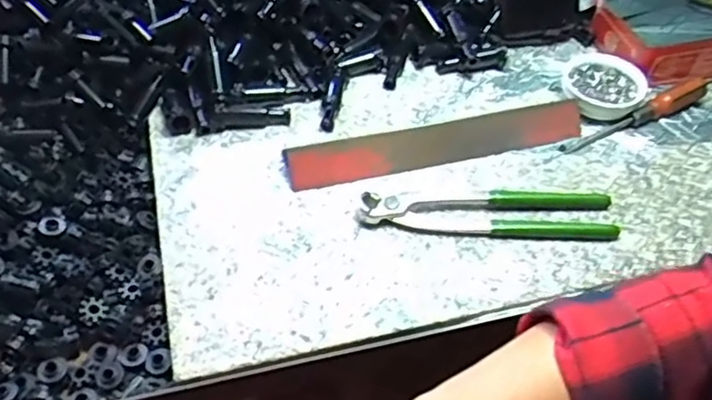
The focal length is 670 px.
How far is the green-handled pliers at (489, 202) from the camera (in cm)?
52.6
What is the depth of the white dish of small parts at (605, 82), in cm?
61.3
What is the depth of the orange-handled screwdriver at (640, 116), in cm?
59.8
